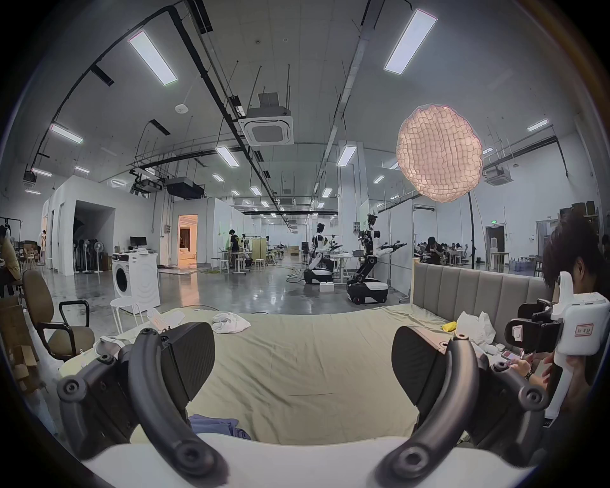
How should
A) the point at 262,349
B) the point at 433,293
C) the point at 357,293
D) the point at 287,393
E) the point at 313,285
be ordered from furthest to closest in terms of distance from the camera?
the point at 313,285
the point at 357,293
the point at 433,293
the point at 262,349
the point at 287,393

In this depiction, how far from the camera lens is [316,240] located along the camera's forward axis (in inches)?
177.27

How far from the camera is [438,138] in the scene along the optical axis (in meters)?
1.00

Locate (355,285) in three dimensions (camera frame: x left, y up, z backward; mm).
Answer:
(-842, -684, -2906)

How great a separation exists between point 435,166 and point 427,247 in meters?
3.56

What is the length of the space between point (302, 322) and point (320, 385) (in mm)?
592

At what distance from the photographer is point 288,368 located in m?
0.63

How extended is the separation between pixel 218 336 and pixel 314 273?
3.62m

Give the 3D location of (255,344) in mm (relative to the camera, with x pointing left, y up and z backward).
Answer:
(253, -506, -802)

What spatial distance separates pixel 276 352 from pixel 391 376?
521 mm

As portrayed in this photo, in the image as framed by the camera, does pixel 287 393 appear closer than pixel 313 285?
Yes

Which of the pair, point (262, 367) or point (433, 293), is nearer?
point (262, 367)

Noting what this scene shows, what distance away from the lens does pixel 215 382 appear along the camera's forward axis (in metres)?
0.48

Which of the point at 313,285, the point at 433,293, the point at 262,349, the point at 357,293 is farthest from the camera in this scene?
the point at 313,285

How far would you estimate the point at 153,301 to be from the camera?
2014 millimetres

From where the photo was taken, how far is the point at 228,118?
2.91 m

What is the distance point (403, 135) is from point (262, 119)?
2.57 meters

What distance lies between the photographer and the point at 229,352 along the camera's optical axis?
70.3cm

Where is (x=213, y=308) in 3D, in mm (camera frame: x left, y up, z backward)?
(1533, -1063, -2631)

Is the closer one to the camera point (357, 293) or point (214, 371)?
point (214, 371)

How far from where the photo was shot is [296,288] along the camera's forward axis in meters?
4.16

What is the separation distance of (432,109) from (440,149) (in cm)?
33.9

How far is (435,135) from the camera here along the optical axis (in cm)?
100.5
